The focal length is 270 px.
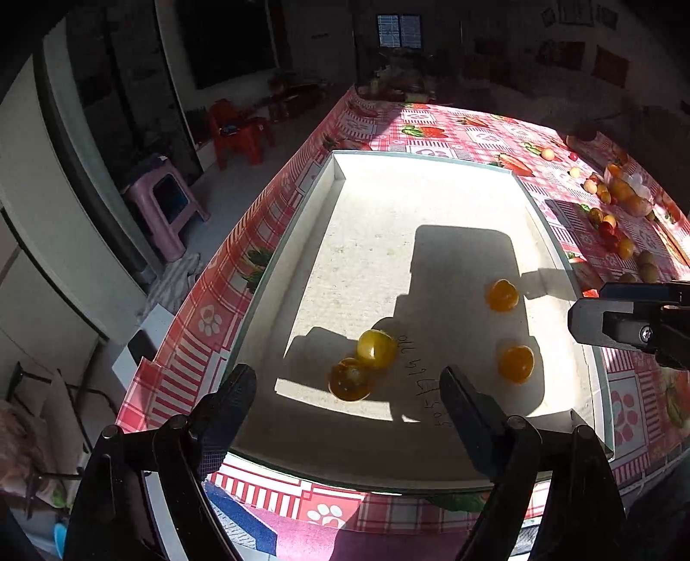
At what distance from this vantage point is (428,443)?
11.5 centimetres

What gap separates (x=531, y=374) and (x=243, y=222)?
0.211 m

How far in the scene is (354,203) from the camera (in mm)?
249

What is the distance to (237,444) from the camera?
0.389 ft

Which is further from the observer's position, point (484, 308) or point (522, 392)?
point (484, 308)

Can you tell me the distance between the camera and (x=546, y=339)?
0.143m

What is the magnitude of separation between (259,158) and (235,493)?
200.2 centimetres

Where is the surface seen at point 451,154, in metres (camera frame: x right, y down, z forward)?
(0.153, -0.206, 0.332)

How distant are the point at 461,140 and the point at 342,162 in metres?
0.259

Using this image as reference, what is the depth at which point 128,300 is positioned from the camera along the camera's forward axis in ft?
2.877

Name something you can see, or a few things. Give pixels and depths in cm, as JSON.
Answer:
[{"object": "purple stool", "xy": [166, 207], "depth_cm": 101.8}, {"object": "shallow white box", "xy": [337, 173], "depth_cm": 27.8}]

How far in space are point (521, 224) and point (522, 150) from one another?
0.935ft

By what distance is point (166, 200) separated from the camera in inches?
39.65

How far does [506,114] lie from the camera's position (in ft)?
5.008

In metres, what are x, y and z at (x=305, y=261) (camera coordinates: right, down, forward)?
(-0.032, -0.025, 0.201)

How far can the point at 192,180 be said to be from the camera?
5.135 feet

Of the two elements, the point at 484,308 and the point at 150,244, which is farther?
the point at 150,244

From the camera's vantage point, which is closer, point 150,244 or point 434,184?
point 434,184
